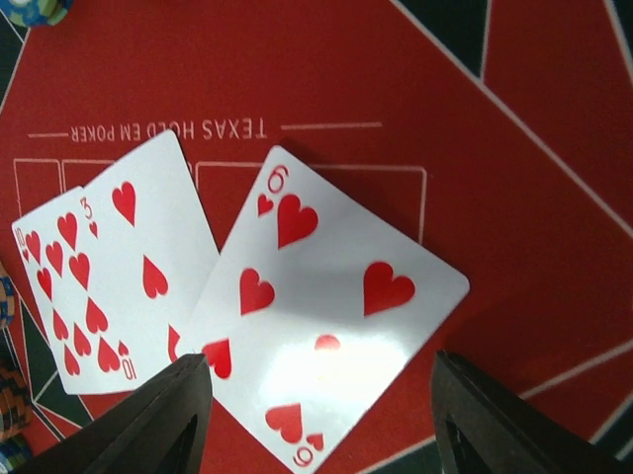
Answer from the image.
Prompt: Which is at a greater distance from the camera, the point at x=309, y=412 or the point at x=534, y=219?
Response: Looks like the point at x=309, y=412.

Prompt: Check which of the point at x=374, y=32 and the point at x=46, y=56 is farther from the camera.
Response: Probably the point at x=46, y=56.

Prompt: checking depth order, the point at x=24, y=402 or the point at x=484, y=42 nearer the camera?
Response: Pretty sure it's the point at x=484, y=42.

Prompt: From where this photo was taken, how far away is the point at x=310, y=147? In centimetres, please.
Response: Estimated at 10.3 centimeters.

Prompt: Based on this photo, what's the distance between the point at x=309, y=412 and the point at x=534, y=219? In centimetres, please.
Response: Around 8.2 centimeters.

